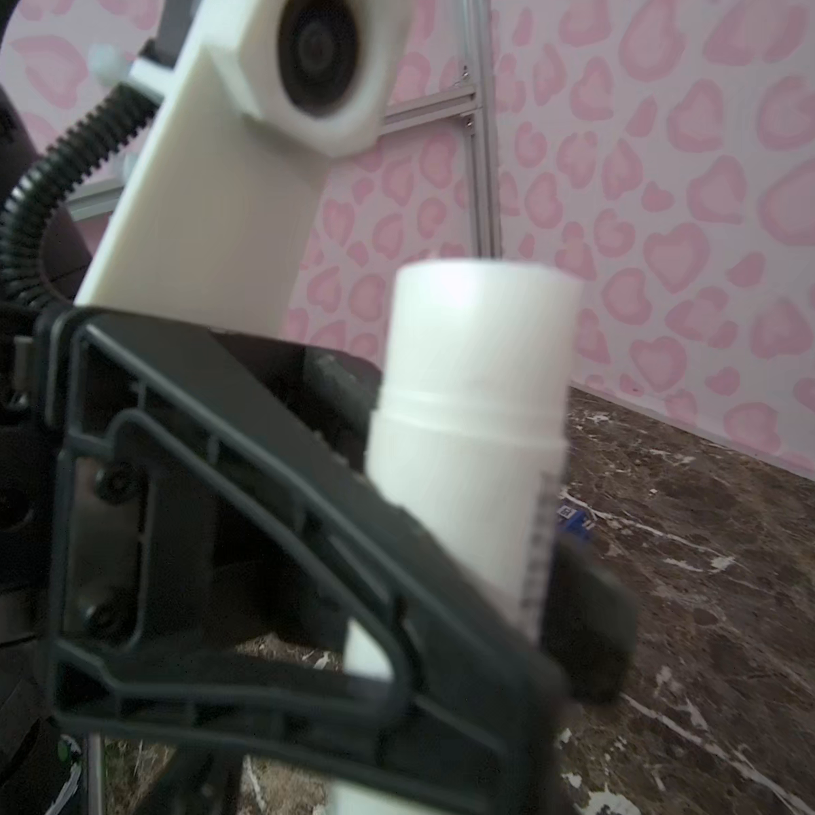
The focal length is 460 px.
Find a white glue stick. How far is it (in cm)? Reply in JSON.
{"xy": [471, 423], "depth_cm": 5.2}
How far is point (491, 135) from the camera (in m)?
0.702
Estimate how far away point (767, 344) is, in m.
0.492
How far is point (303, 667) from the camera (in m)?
0.057
